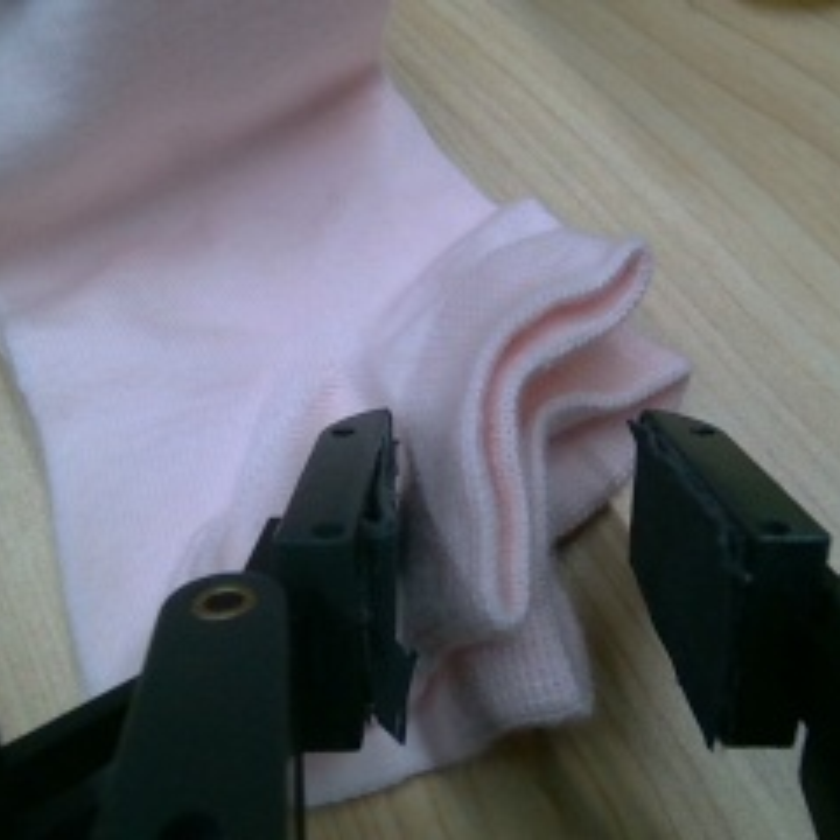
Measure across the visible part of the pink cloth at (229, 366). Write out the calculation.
True size ≈ 7.7 cm
Edges: (42, 448), (555, 225)
Size in pixels = √((555 - 42)² + (448 - 225)²) = 559 px
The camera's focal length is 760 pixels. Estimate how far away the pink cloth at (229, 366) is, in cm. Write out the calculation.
Depth = focal length · true size / size in pixels = 760 · 7.7 / 559 = 10.5 cm
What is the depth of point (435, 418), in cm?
8.7
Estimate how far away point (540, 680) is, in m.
0.081
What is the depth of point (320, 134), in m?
0.126
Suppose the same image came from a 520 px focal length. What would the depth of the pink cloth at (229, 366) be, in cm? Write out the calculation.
Depth = focal length · true size / size in pixels = 520 · 7.7 / 559 = 7.2 cm
